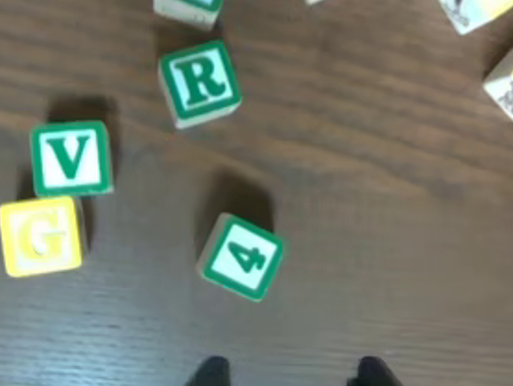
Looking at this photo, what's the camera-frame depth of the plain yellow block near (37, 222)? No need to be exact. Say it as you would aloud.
two hundred forty-nine millimetres
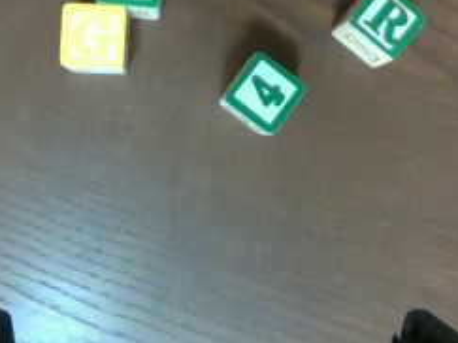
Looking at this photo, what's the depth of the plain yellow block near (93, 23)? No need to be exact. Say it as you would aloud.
two hundred ninety-one millimetres
